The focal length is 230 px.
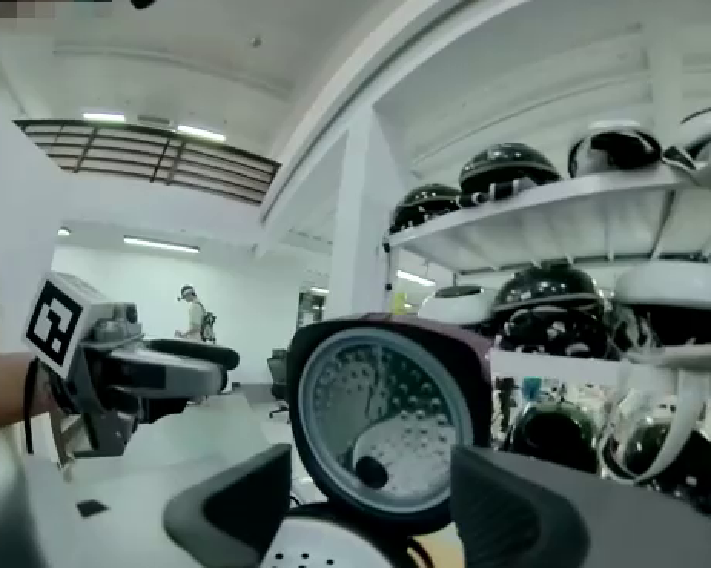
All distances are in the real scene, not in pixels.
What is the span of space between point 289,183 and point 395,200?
1588 mm

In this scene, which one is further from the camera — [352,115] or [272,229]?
[272,229]

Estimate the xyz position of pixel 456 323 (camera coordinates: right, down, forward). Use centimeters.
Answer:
(30.4, 11.1, 65.0)

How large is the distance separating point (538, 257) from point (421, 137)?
1228 mm

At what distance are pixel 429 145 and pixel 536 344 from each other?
1.697 m

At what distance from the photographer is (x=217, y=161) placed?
303.6 cm

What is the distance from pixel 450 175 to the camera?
1.913 metres

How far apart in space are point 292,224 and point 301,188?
0.811m

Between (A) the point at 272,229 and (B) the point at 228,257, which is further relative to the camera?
(B) the point at 228,257

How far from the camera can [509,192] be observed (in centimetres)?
53.9

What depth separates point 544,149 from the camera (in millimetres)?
1316

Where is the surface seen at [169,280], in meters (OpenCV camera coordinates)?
(-3.046, -0.179, 3.326)

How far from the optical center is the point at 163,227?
3184 mm

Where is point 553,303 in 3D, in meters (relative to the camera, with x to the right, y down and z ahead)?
(0.447, 0.025, 0.424)

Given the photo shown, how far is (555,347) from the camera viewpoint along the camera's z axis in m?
0.401

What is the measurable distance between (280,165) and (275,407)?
403.5cm

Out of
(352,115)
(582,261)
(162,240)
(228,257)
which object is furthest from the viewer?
(228,257)

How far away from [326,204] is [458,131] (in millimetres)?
1623

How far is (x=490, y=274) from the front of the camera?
1118 mm

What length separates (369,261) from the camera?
97.9 cm

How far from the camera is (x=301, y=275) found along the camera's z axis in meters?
4.810

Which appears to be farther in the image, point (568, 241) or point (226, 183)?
point (226, 183)

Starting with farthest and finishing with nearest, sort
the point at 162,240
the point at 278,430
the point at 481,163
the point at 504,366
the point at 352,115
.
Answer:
the point at 162,240, the point at 278,430, the point at 352,115, the point at 481,163, the point at 504,366
